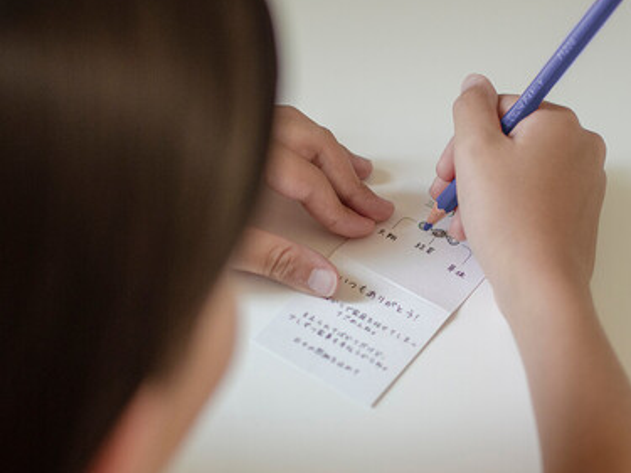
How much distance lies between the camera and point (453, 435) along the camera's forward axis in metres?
0.51

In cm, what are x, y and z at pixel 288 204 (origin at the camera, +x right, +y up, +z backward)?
(-2, 2, -65)

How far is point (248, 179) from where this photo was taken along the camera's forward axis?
0.32m

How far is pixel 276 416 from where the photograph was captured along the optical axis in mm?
530

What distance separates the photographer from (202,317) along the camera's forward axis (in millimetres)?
342

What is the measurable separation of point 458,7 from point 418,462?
41 centimetres

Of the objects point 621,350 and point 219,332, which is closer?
point 219,332

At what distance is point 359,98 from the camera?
0.71 metres

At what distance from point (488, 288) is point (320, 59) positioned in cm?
25

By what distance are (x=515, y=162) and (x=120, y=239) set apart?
351 millimetres

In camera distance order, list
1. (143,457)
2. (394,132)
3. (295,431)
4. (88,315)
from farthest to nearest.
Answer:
1. (394,132)
2. (295,431)
3. (143,457)
4. (88,315)

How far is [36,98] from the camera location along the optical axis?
26 cm

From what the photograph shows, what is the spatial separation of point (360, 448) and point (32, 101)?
12.3 inches

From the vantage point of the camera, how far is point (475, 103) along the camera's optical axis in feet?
2.02

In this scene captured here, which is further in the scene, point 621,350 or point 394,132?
point 394,132

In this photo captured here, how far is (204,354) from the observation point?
397 millimetres

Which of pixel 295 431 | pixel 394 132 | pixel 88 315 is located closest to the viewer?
pixel 88 315

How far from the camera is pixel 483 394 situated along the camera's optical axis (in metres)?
0.53

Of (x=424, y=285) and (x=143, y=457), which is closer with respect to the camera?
(x=143, y=457)

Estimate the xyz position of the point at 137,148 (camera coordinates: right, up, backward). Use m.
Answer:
(-0.05, 0.03, -0.28)

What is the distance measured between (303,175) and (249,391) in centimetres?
14

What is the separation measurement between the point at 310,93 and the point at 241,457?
11.9 inches

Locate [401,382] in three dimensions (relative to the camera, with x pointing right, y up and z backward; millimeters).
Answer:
(49, -83, -543)
